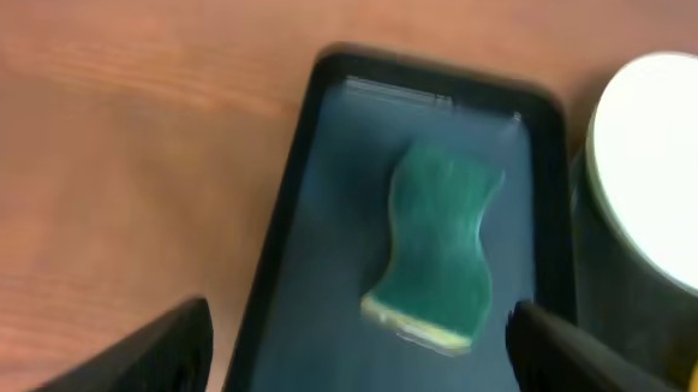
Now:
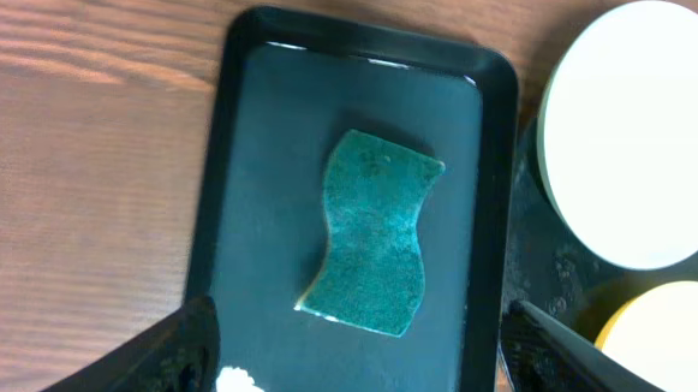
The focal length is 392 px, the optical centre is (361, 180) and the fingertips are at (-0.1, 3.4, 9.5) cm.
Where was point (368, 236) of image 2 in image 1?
[433, 238]
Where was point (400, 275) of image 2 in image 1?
[467, 278]
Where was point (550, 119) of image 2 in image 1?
[598, 146]
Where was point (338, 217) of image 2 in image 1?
[403, 220]
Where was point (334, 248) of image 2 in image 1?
[400, 249]
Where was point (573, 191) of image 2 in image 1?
[637, 206]
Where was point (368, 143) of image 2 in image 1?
[432, 154]
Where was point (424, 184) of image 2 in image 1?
[485, 192]
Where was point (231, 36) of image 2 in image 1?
[316, 70]
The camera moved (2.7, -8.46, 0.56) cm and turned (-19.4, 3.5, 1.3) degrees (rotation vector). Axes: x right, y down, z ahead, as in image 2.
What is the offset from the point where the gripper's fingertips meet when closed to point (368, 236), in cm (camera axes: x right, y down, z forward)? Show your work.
In image 1: (433, 238)
Lens distortion: small
Corrected for the turn = (433, 238) rotated by (19.4, -3.5, -1.3) degrees = (409, 103)
Parallax in y = 103 - 236 = -133 px
Pixels from centre = 103 - 180 = -77 px
Depth = (focal length · move down - pixels from centre · move ahead) / parallax = (392 · (-8.46) - (-77) · 0.56) / (-133) = (-3316.32 - (-43.12)) / (-133) = -3273.2 / (-133) = 24.6 cm
Right of the camera = (x - centre x) · depth / focal length = (368 - 361) · 24.6 / 392 = 0.4 cm
Down from the camera = (y - centre y) · depth / focal length = (236 - 180) · 24.6 / 392 = 3.5 cm
From the fingertips = (right, down, depth) - fingertips = (0.4, 3.5, 24.6) - (-0.1, 3.4, 9.5) = (0.5, 0.1, 15.1) cm
Between the fingers? no
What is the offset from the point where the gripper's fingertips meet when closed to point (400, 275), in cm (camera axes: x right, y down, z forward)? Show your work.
In image 1: (467, 278)
Lens distortion: small
Corrected for the turn = (467, 278) rotated by (19.4, -3.5, -1.3) degrees = (440, 141)
Parallax in y = 141 - 275 = -134 px
Pixels from centre = 141 - 180 = -39 px
Depth = (focal length · move down - pixels from centre · move ahead) / parallax = (392 · (-8.46) - (-39) · 0.56) / (-134) = (-3316.32 - (-21.84)) / (-134) = -3294.48 / (-134) = 24.6 cm
Right of the camera = (x - centre x) · depth / focal length = (400 - 361) · 24.6 / 392 = 2.4 cm
Down from the camera = (y - centre y) · depth / focal length = (275 - 180) · 24.6 / 392 = 6.0 cm
From the fingertips = (right, down, depth) - fingertips = (2.4, 6.0, 24.6) - (-0.1, 3.4, 9.5) = (2.5, 2.6, 15.1) cm
Between the fingers? no
